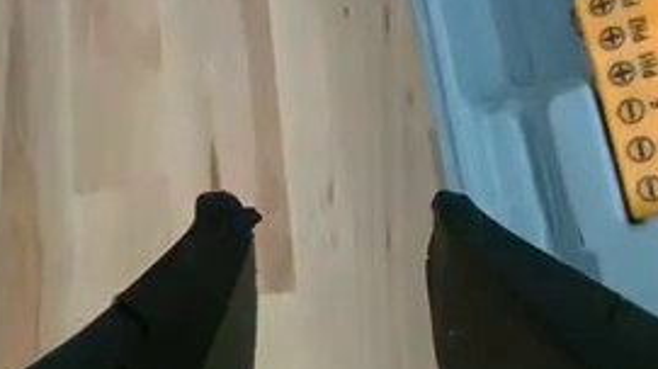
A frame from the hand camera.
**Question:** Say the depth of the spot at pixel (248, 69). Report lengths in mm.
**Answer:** It's roughly 233 millimetres from the lens.

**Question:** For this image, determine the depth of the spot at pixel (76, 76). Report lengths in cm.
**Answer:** Somewhere near 27.4 centimetres.

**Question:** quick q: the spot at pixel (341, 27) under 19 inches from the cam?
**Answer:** yes

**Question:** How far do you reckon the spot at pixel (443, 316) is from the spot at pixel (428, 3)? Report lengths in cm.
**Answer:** Just about 10.0 centimetres.

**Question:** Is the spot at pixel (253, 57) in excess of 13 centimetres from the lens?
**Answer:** yes

